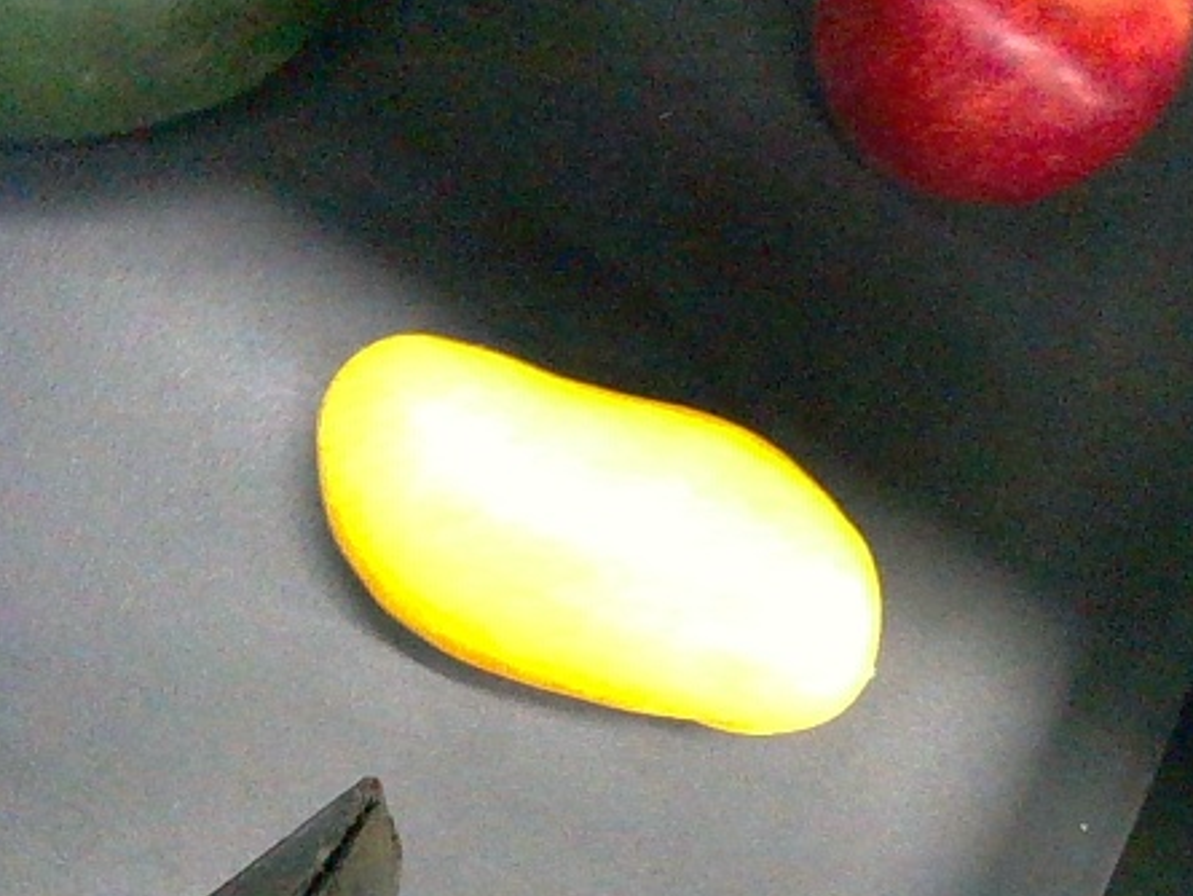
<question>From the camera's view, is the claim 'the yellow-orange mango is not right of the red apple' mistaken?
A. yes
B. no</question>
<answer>B.</answer>
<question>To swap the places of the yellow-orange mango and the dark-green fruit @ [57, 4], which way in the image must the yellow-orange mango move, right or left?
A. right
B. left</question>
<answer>B.</answer>
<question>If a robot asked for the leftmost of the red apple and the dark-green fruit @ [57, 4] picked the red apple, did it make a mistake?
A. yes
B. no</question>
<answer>A.</answer>
